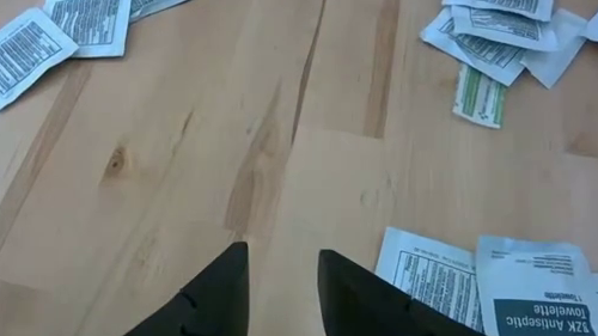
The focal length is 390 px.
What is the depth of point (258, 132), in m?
0.197
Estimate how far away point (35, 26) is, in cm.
22.6
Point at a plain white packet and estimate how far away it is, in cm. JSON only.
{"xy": [490, 56], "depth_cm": 20.8}
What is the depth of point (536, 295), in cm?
15.6
